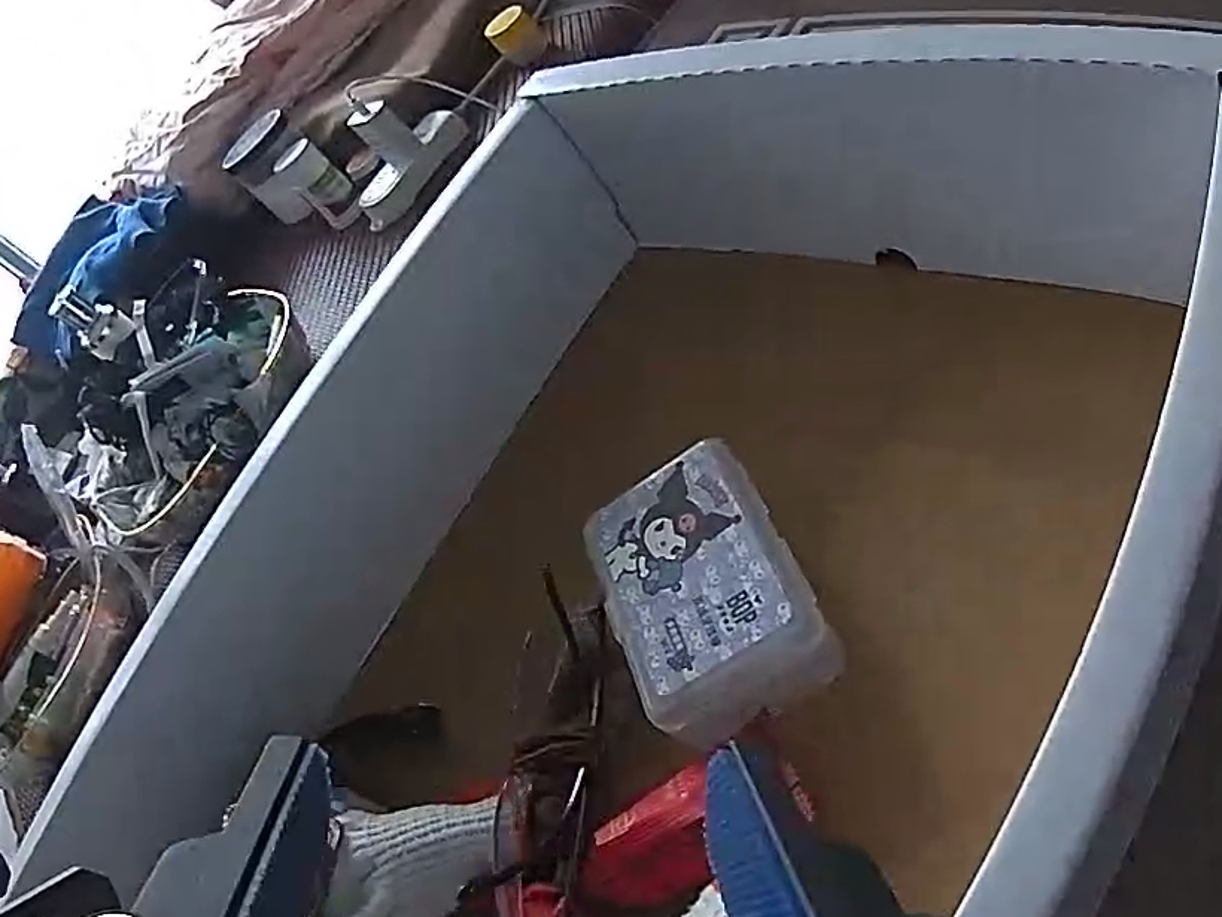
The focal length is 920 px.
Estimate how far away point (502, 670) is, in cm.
34.8
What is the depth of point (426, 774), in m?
0.34
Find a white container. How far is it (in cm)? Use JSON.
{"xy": [717, 622], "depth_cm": 25.9}
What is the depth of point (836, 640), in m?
0.25
